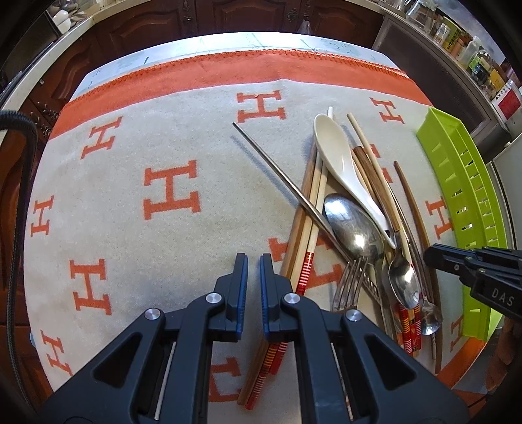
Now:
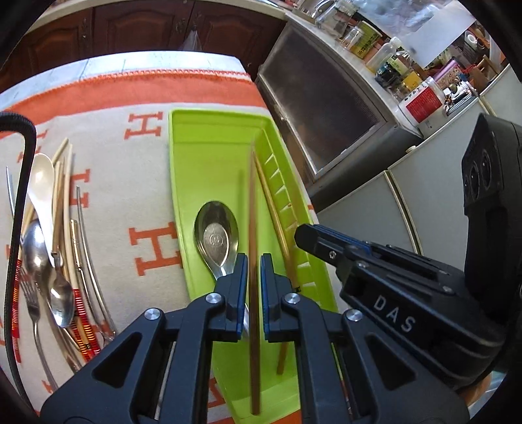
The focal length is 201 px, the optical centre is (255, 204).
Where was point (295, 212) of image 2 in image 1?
[486, 191]
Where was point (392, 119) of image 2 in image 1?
[494, 116]
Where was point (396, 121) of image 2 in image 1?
[497, 118]
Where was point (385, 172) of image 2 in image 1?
[491, 163]
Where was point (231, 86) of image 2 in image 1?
[407, 84]
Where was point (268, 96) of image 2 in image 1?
hidden
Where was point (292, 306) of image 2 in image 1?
on the gripper
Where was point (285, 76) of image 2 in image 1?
hidden
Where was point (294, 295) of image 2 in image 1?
on the gripper
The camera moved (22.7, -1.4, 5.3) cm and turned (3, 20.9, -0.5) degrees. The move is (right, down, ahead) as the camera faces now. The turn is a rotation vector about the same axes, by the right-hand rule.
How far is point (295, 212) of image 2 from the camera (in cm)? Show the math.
In image 1: (486, 191)
Lens distortion: too large to triangulate
Estimated depth ~ 19.7 cm
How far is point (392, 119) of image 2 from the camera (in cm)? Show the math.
In image 1: (494, 116)
Lens distortion: too large to triangulate
Estimated depth ~ 35.9 cm
